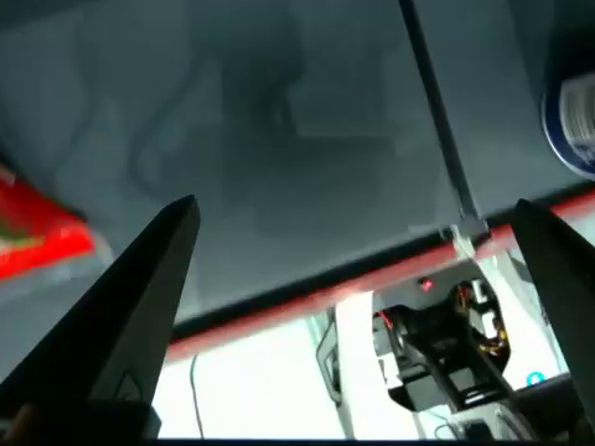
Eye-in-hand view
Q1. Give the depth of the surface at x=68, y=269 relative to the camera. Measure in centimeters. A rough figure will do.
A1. 18cm

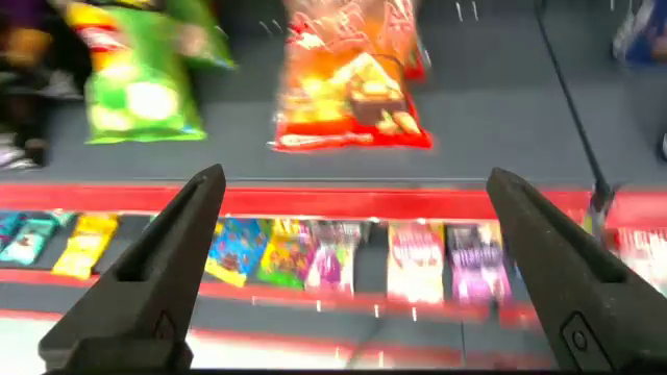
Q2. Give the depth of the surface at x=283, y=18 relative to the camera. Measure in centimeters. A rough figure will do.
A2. 51cm

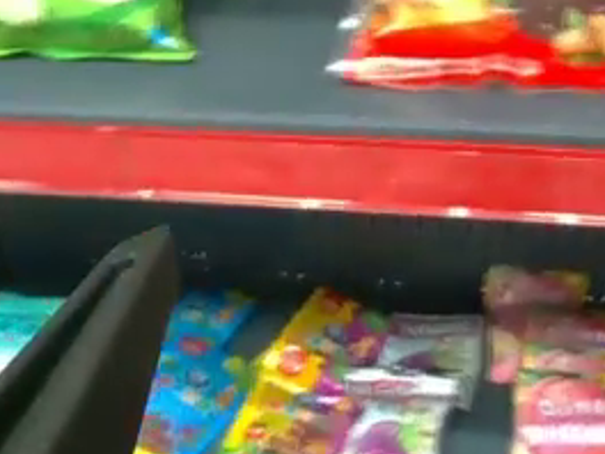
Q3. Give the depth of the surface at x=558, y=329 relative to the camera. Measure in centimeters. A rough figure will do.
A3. 76cm

